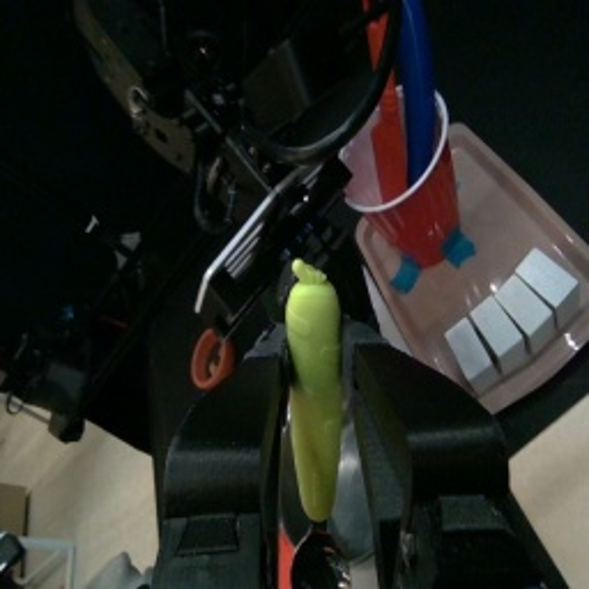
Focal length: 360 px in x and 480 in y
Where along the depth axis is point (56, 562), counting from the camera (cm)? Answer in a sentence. The distance from the camera to point (56, 562) is 185.8 centimeters.
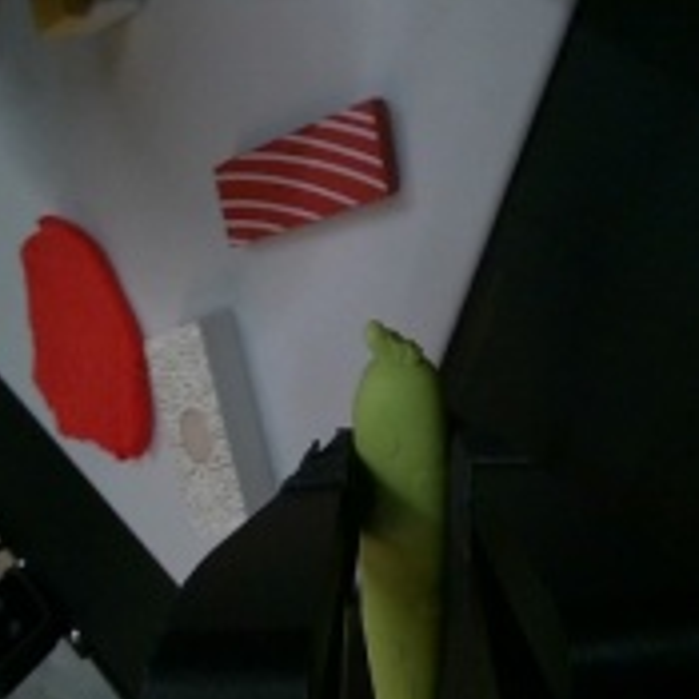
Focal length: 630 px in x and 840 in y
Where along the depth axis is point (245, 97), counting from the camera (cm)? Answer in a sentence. The distance from the camera to point (245, 97) is 24.6 centimeters.
